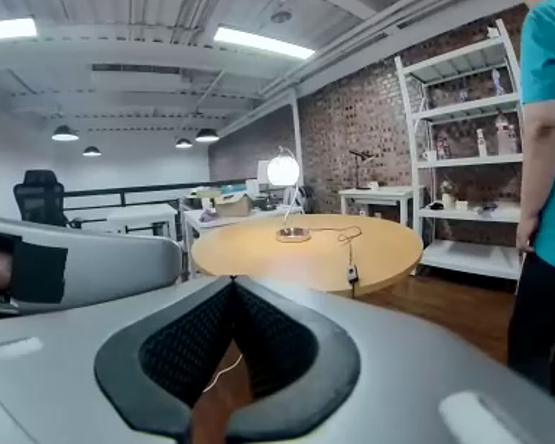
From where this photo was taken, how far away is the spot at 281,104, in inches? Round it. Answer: Maybe 157 in.
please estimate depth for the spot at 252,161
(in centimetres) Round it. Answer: I'd estimate 533 cm.
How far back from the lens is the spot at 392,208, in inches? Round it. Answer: 108 in from the camera.
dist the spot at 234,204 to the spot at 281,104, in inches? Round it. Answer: I get 134 in.
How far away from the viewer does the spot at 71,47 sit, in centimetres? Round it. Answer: Looks like 141 cm.
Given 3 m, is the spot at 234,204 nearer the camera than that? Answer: yes
